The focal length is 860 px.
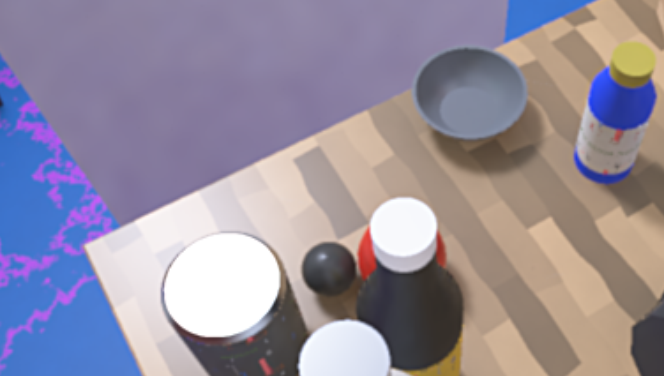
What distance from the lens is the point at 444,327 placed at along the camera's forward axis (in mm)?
450

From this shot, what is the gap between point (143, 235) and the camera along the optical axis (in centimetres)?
67.4

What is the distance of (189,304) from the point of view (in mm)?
518

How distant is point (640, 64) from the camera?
55.5cm

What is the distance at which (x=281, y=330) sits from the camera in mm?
534

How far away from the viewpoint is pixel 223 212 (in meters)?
0.677

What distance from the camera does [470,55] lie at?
701 millimetres

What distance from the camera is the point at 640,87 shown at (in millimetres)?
564
